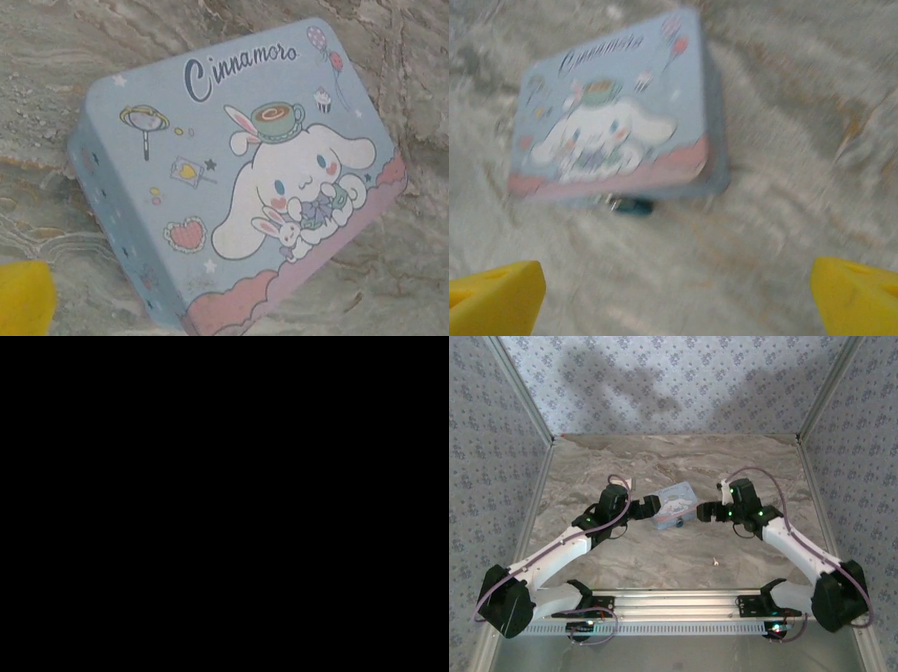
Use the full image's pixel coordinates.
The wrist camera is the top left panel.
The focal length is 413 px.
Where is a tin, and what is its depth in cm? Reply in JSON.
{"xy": [233, 172], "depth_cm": 20.1}
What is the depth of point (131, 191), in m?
0.173
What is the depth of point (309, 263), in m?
0.208
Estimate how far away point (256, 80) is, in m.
0.227
